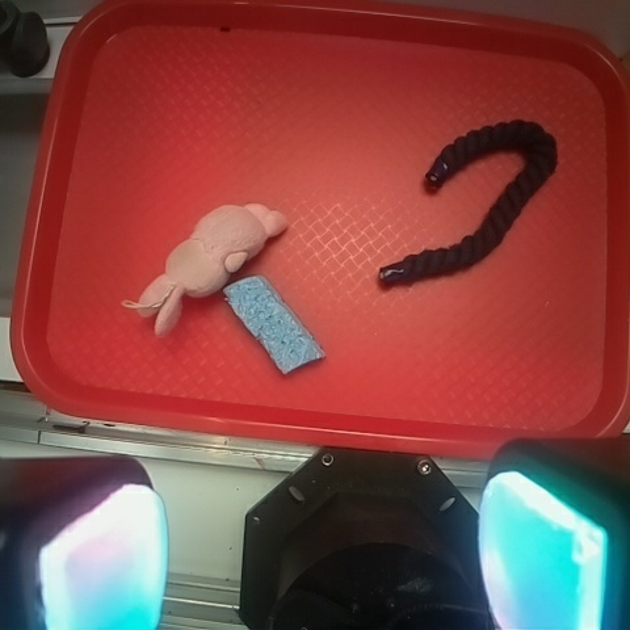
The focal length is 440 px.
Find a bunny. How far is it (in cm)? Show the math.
Position in the image: (210, 256)
Opposite edges: (143, 317), (263, 205)
Apparent size = √((263 - 143)² + (317 - 205)²) = 164 px
Real size ≈ 10.2 cm
Distance from the camera = focal length · real size / apparent size = 440 · 10.2 / 164 = 27.4 cm
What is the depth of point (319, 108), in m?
0.303
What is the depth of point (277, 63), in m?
0.306
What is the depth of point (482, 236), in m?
0.284
